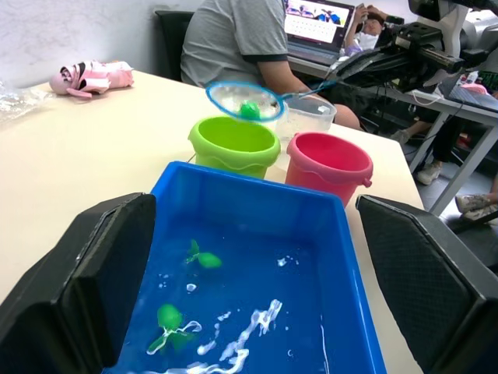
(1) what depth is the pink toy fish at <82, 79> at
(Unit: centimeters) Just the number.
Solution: 61.1
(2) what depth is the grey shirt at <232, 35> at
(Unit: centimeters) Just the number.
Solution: 93.2
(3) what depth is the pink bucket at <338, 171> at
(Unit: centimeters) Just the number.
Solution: 35.4
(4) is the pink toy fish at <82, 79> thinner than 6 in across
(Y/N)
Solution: Y
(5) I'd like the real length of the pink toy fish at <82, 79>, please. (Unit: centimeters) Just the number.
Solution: 16.8
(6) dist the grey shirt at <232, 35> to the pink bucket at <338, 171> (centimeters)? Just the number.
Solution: 74.6
